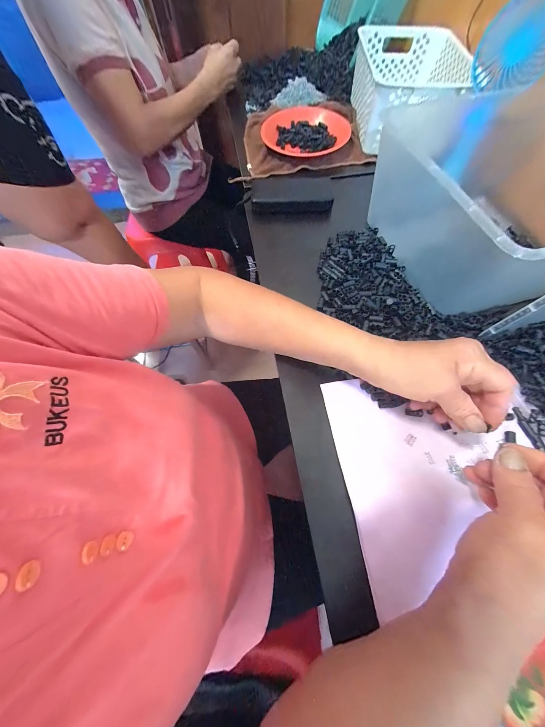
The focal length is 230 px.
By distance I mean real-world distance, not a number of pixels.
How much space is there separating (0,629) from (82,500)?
5.7 centimetres

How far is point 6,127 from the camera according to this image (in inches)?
12.53

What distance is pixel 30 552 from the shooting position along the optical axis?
12.9cm

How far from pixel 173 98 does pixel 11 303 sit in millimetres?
785

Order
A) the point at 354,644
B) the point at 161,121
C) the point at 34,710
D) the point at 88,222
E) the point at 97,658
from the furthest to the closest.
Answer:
the point at 161,121, the point at 88,222, the point at 354,644, the point at 97,658, the point at 34,710

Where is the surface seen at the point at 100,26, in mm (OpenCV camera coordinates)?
(-336, -656, 455)

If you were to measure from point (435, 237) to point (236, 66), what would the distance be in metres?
0.748

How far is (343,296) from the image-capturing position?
35.1 cm

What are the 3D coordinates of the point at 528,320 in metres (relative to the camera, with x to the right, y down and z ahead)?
(0.318, -0.053, 0.289)

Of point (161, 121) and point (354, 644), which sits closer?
point (354, 644)

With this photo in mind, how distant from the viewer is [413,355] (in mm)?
208

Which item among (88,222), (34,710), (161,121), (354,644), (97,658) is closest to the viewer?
(34,710)

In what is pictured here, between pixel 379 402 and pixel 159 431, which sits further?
pixel 379 402

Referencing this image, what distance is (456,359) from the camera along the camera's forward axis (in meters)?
0.194

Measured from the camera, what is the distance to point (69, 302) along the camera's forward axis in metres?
0.169

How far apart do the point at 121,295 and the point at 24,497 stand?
0.155 metres

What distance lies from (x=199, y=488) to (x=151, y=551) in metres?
0.060

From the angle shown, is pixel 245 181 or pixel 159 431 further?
pixel 245 181

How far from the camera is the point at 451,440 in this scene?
0.903ft

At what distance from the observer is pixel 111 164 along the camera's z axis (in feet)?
2.292

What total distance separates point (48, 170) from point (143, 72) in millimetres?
416

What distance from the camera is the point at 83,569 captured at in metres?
0.147

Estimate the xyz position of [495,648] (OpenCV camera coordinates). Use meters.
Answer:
(0.129, 0.164, 0.135)
